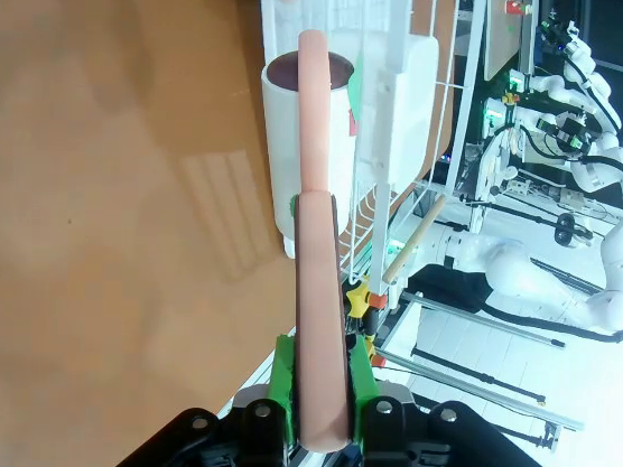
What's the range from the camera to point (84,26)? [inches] around 9.4 in
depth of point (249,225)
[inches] around 18.4 in
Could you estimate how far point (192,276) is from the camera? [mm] around 410 mm
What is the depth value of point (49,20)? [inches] around 8.4 in
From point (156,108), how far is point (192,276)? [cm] around 17.7 cm
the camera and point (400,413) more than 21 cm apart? no
